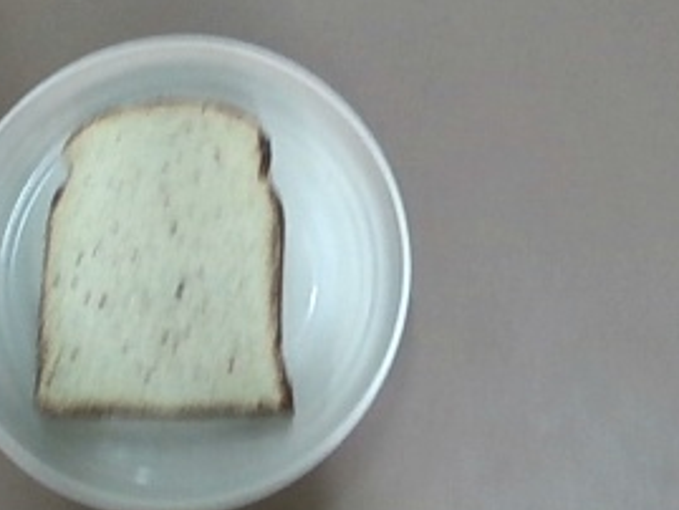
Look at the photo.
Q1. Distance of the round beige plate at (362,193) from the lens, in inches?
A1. 16.2 in

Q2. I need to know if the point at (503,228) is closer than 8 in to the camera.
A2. no

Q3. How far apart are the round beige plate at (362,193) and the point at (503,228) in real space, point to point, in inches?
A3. 2.5 in

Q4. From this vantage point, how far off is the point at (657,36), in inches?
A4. 16.9 in

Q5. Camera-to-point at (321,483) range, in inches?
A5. 16.1 in

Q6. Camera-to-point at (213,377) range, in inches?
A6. 15.8 in

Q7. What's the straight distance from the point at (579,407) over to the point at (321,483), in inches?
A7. 4.4 in

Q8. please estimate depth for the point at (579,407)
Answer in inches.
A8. 16.1 in

